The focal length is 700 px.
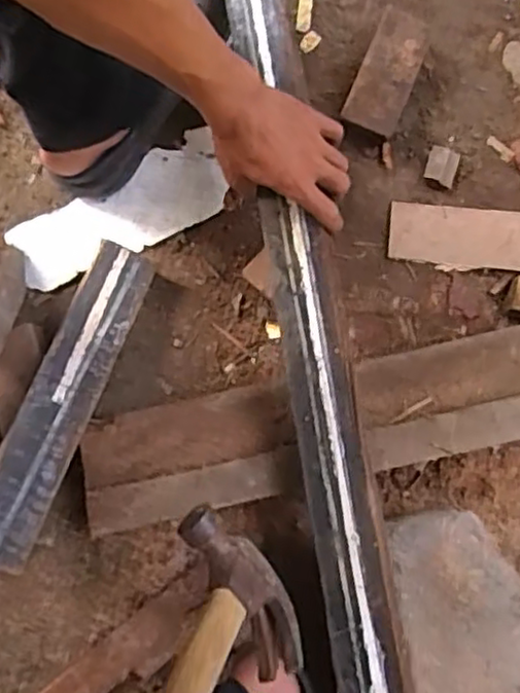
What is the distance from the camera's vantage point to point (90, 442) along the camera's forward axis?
2.228ft

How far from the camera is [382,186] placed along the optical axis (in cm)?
70.6

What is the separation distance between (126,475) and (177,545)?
3.55 inches

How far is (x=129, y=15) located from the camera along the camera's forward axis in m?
0.396

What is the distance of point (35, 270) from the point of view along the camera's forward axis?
0.739m

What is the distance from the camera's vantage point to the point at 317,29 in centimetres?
73.3

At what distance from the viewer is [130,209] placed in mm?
750

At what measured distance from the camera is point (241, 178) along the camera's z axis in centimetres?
58.3

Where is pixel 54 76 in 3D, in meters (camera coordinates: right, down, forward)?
(-0.169, -0.227, 0.570)

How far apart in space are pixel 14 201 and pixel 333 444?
43.2 cm

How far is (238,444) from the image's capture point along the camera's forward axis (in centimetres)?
66.1

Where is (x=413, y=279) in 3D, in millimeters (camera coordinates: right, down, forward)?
(157, -72, 700)

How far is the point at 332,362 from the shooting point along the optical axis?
0.594m

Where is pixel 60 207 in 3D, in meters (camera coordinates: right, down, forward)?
(-0.211, -0.154, 0.751)

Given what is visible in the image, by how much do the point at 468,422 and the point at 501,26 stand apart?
0.424 m
